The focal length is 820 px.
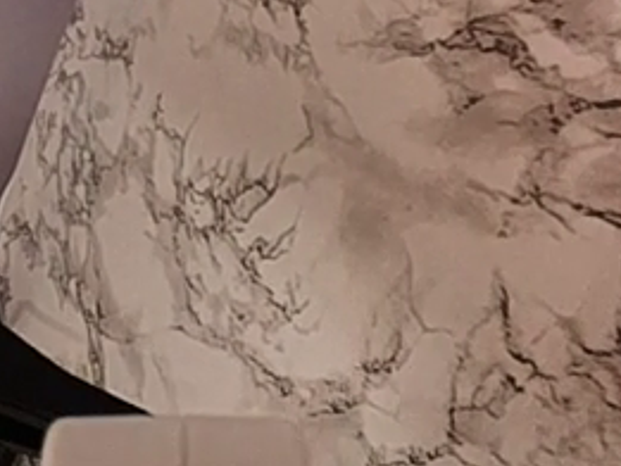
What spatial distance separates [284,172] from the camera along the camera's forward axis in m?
0.32

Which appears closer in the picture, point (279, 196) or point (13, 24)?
point (279, 196)

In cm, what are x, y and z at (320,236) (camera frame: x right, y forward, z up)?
(0.3, 29.3, -0.1)

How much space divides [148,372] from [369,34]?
0.618 ft

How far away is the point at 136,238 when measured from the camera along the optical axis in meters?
0.42

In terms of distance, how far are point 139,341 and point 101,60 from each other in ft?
0.77

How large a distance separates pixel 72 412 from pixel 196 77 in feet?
0.99

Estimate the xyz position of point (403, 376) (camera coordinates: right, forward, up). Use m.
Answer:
(0.028, 0.243, -0.043)

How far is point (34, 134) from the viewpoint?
64.1 cm

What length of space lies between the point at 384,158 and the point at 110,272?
0.725ft

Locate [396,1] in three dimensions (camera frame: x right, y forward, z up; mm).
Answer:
(32, 283, 81)

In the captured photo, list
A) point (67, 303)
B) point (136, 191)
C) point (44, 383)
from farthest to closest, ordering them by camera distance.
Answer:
1. point (67, 303)
2. point (136, 191)
3. point (44, 383)

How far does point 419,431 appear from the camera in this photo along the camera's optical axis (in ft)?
0.76

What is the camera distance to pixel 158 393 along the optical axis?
1.193ft

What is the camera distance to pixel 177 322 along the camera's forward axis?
36.6 centimetres

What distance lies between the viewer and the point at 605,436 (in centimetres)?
18.3

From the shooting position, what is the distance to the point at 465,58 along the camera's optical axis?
24.9cm

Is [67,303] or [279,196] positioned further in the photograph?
[67,303]

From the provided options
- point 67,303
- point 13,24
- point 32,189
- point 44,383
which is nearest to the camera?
point 44,383

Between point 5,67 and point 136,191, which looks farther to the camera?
point 5,67

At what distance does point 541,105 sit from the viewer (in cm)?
22.0

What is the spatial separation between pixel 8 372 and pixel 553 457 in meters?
0.13

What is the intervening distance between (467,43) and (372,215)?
0.209 feet
